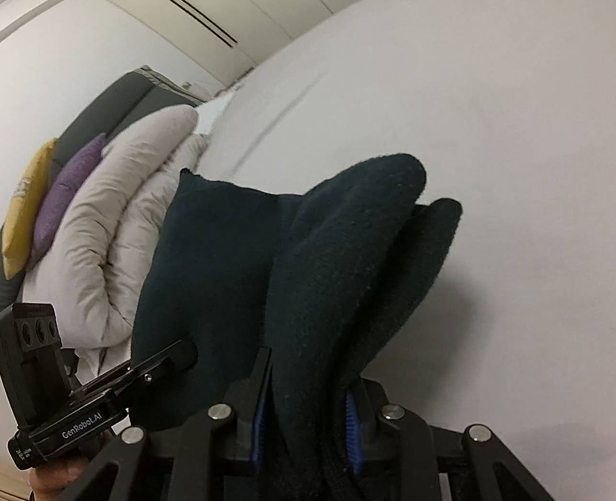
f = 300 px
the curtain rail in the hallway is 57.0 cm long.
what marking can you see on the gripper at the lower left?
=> it has the text "GenRobot.AI" printed on it in pale letters.
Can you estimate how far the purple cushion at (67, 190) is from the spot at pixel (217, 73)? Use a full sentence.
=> The actual distance between the spot at pixel (217, 73) and the purple cushion at (67, 190) is close to 216.3 centimetres.
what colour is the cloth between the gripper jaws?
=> very dark green
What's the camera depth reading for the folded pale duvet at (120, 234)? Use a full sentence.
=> The camera is separated from the folded pale duvet at (120, 234) by 66.9 centimetres.
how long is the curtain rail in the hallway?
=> 57.0 cm
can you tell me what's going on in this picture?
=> grippers are holding a dark piece of fabric over a bed with a white sheet, with a bunched-up duvet and cushions off to the left.
